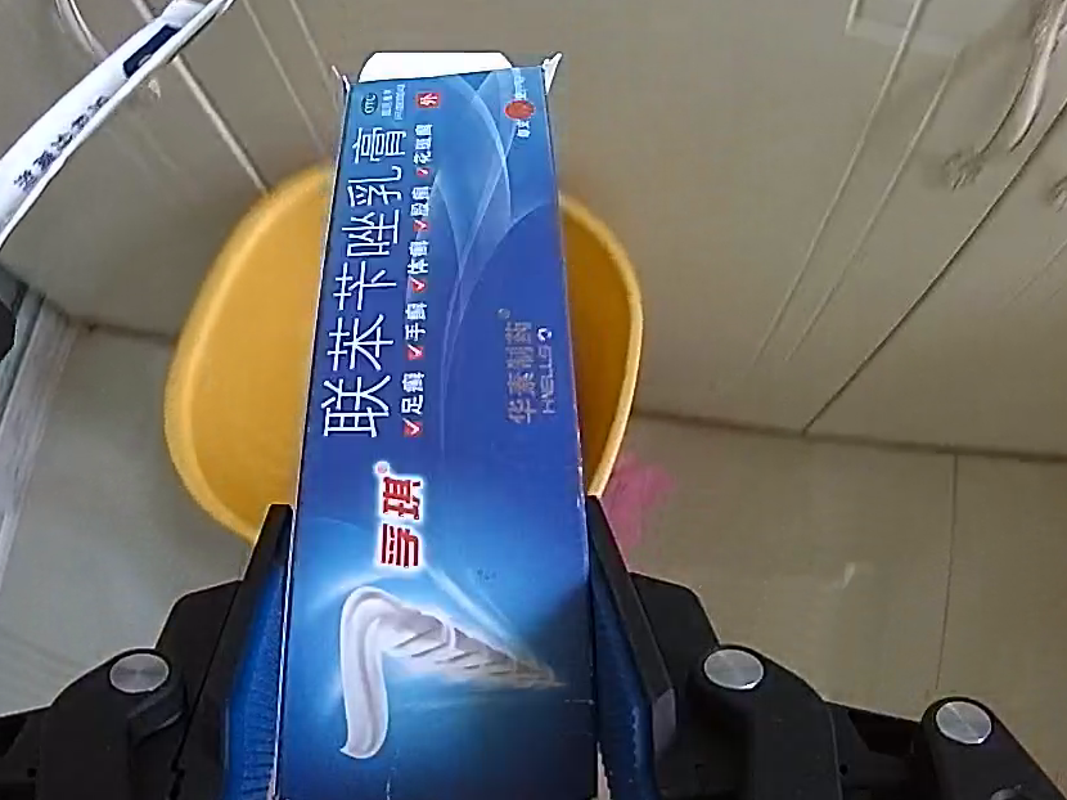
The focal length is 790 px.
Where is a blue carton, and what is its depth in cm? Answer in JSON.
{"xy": [440, 639], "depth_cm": 8.9}
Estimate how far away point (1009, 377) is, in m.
0.504
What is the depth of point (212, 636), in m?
0.082
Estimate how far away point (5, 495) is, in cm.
88.9
